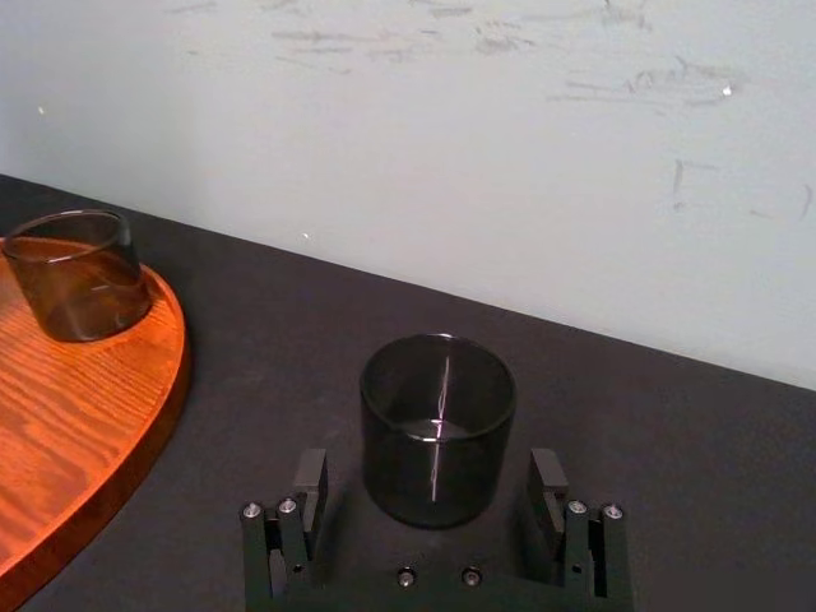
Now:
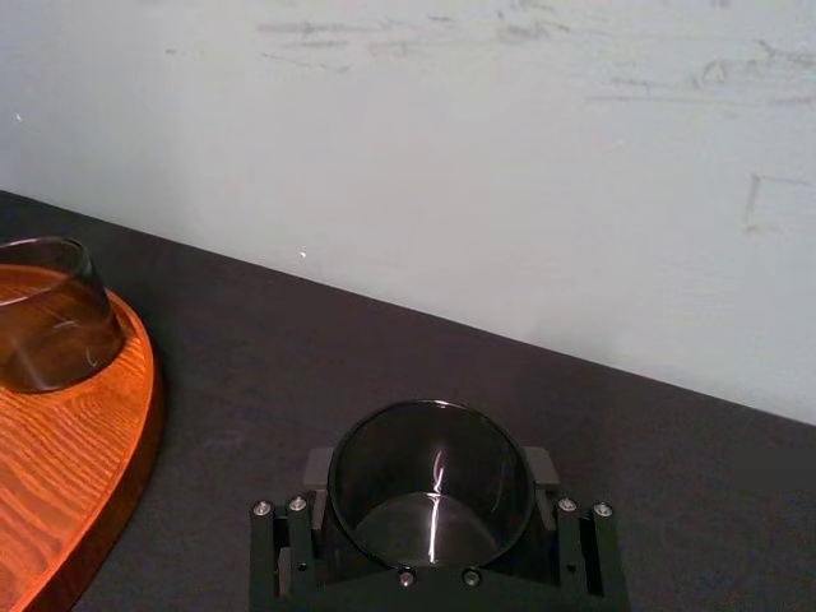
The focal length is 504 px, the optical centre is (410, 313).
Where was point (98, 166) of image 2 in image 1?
[118, 155]
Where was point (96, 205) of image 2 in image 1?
[112, 192]
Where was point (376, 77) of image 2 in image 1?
[375, 78]
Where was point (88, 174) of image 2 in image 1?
[107, 162]
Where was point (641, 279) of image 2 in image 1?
[594, 250]
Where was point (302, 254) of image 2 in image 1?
[305, 235]
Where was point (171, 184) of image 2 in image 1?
[186, 171]
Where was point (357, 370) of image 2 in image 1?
[356, 327]
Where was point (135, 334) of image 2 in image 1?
[162, 297]
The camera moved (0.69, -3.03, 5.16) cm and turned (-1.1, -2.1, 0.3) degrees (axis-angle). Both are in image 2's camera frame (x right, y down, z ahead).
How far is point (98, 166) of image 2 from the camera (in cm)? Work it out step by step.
Match in image 1: (118, 155)
Lens distortion: small
Without the rotation = (118, 155) rotated by (1.1, 2.1, -0.3) degrees = (140, 149)
Disparity in x = 140 - 98 = 42 px
Pixels from centre = 140 - 410 = -270 px
Depth = (focal length × move right - pixels from centre × move ahead) / disparity = (504 × 0.69 - (-270) × 5.16) / 42 = (347.76 - (-1393.2)) / 42 = 1740.96 / 42 = 41.5 cm
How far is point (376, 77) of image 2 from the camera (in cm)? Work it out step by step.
Match in image 1: (375, 78)
Lens distortion: small
Without the rotation = (375, 78) rotated by (1.1, 2.1, -0.3) degrees = (392, 67)
Disparity in x = 392 - 376 = 16 px
Pixels from centre = 392 - 410 = -18 px
Depth = (focal length × move right - pixels from centre × move ahead) / disparity = (504 × 0.69 - (-18) × 5.16) / 16 = (347.76 - (-92.88)) / 16 = 440.64 / 16 = 27.5 cm
